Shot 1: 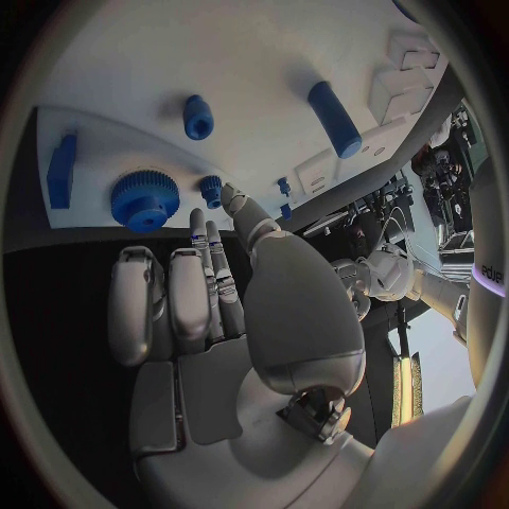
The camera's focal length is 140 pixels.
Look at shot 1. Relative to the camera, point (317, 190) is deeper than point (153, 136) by 179 mm.
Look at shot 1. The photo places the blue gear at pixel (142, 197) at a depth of 94 mm.
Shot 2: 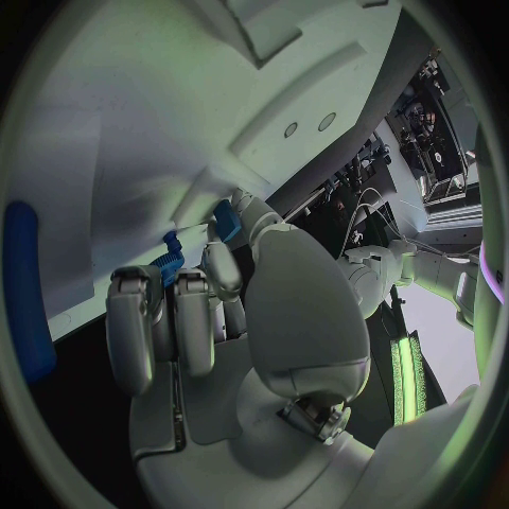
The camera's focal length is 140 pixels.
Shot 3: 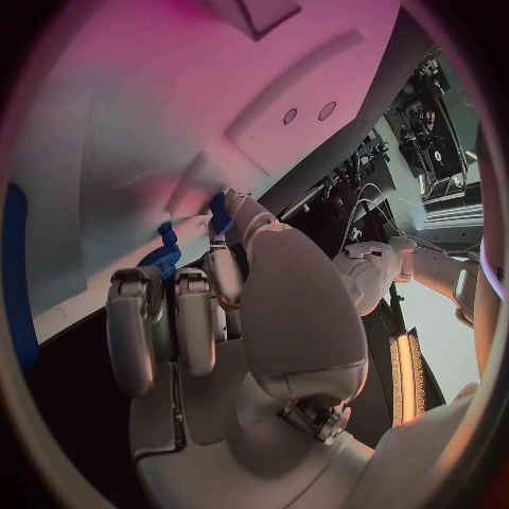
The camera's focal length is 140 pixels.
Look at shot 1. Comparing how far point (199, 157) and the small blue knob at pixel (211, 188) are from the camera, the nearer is point (199, 157).
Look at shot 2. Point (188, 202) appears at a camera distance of 97 mm.
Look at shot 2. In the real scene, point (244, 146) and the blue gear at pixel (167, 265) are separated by 133 mm, point to point.
